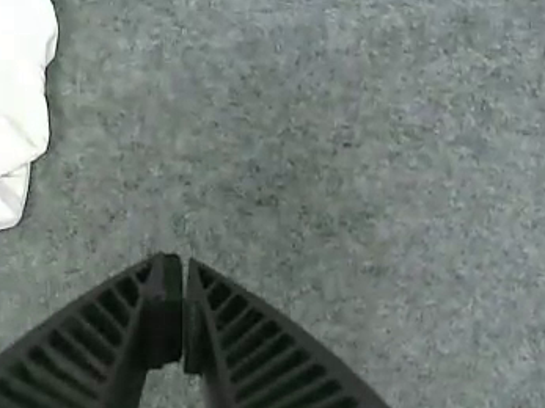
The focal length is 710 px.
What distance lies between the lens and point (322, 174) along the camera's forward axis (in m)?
0.33

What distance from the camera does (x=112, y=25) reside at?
1.066 ft

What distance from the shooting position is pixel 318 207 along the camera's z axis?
1.071ft

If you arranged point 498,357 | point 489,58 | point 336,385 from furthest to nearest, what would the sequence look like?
point 489,58 > point 498,357 > point 336,385

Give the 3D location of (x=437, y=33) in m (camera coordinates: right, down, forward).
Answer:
(0.086, -0.089, 0.370)

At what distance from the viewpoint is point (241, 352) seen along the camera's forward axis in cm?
10.8

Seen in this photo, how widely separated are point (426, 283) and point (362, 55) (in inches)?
4.57

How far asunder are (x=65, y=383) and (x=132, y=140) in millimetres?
224

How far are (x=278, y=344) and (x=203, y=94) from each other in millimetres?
232

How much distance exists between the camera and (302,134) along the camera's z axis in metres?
0.34

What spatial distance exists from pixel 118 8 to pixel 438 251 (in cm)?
18.9

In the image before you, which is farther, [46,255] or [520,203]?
[520,203]

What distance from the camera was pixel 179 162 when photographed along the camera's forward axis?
315mm

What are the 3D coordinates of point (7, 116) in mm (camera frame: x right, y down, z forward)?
(-115, -38, 299)

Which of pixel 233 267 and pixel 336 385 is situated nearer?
pixel 336 385

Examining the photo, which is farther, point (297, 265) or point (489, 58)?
point (489, 58)

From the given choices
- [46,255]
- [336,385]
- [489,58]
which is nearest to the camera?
[336,385]

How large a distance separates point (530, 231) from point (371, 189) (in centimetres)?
8.1

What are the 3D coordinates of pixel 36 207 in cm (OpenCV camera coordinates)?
(-9.9, 0.2, 29.4)

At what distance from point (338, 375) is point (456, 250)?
25.0 cm

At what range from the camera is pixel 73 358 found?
10.3cm

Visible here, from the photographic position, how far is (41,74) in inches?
12.15

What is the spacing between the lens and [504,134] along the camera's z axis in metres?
0.36
